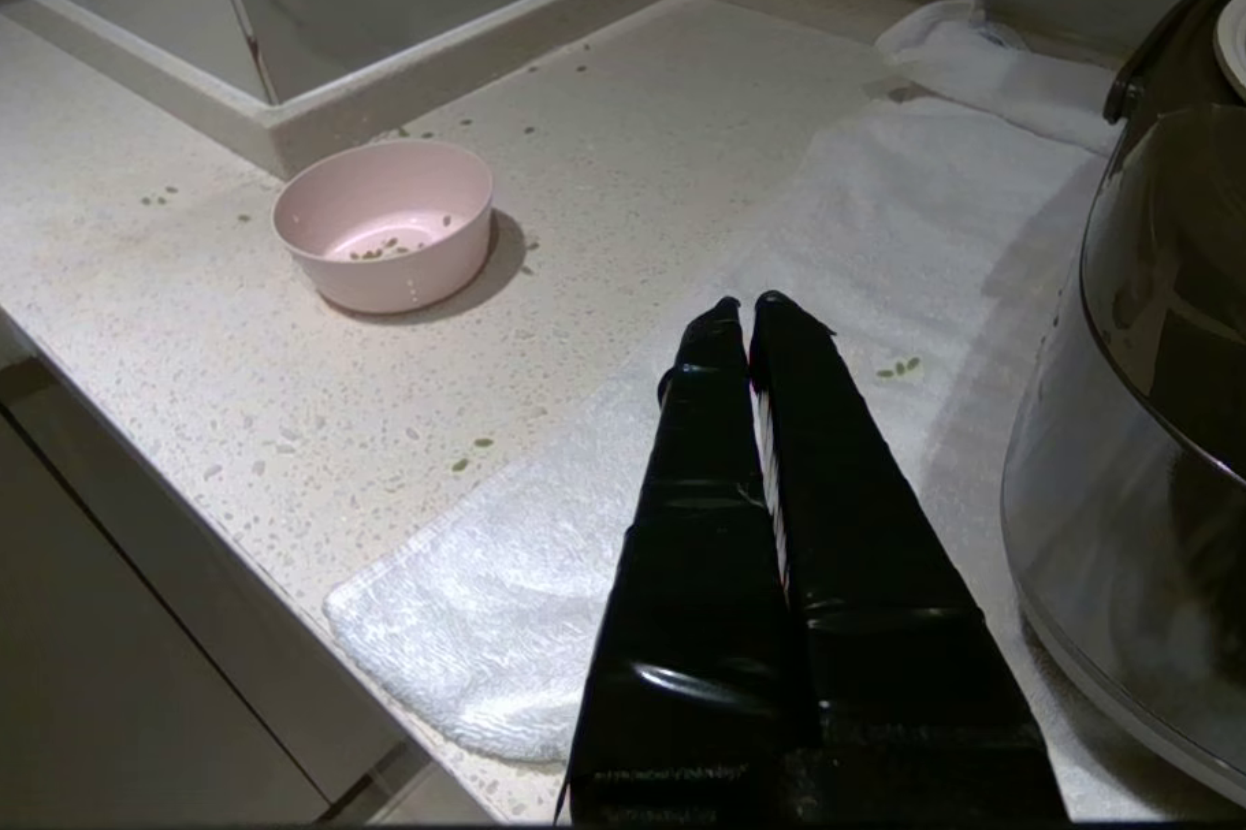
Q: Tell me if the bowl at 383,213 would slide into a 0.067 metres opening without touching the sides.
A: No
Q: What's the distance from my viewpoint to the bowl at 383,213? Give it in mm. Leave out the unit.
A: 533
